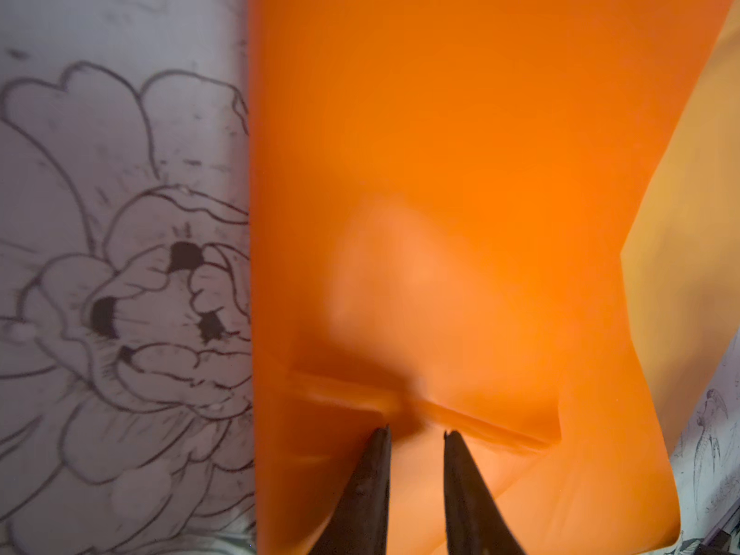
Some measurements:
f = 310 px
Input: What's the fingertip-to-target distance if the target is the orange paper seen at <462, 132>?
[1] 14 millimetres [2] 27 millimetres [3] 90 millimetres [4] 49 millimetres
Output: [3] 90 millimetres
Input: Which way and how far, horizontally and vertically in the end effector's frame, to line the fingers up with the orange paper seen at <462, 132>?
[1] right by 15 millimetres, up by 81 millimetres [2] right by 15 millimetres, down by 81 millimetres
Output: [1] right by 15 millimetres, up by 81 millimetres
